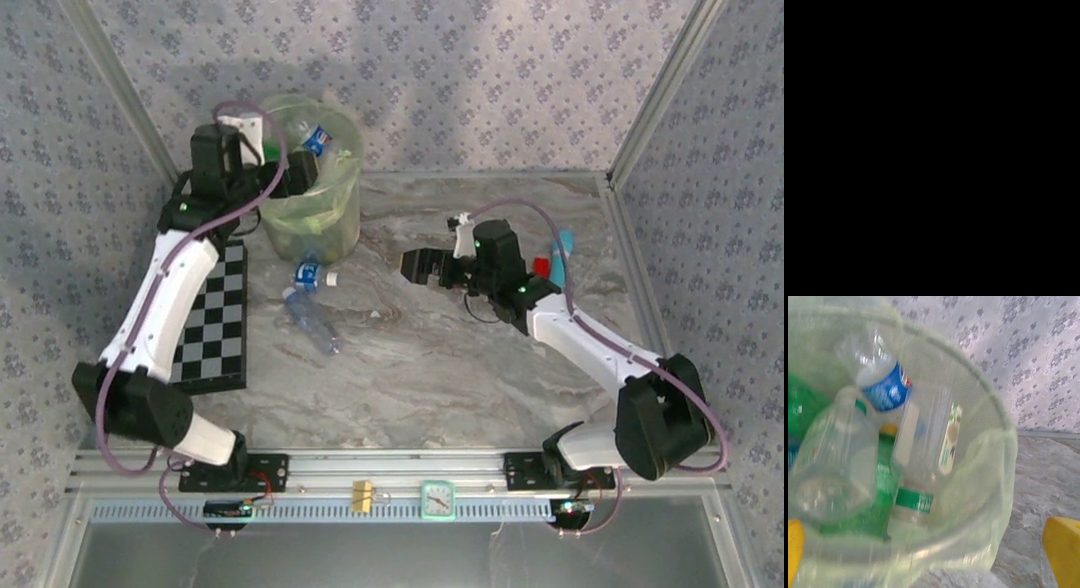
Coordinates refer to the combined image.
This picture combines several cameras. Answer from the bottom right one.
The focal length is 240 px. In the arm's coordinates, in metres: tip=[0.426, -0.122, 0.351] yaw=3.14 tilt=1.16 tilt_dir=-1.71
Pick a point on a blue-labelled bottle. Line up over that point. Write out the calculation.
Blue-labelled bottle: pixel (882, 387)
Spot straight below the gripper: (896, 559)
Offset right in the picture ≈ -0.019 m
Offset up in the picture ≈ 0.186 m
Picture right, in the arm's axes = (cos(yaw), sin(yaw)) = (cos(3.14), sin(3.14)) = (-1.000, 0.002)
Picture up, in the arm's axes = (-sin(yaw), cos(yaw)) = (-0.002, -1.000)
Move = offset right × picture right + offset up × picture up = -0.019 × (-1.000, 0.002) + 0.186 × (-0.002, -1.000) = (0.019, -0.186) m
New position = tip + move = (0.426, -0.122) + (0.019, -0.186) = (0.445, -0.308) m
Length of the move = √(0.019² + (-0.186)²) = 0.187 m
Already lined up (within 0.02 m)? 0.187 ≥ 0.02, so no
